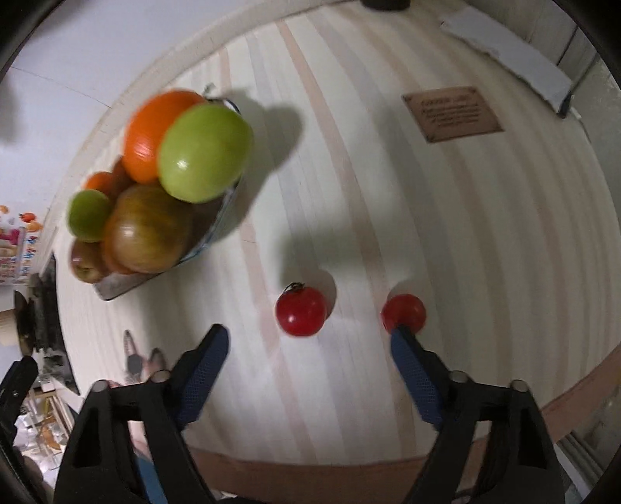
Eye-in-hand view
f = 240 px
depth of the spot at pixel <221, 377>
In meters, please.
about 0.177 meters
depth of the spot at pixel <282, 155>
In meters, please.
about 0.168 meters
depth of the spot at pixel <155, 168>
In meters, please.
about 0.129 meters
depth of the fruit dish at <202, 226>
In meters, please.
about 0.155 meters
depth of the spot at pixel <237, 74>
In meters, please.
about 0.190 meters
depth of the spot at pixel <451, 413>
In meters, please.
about 0.053 meters
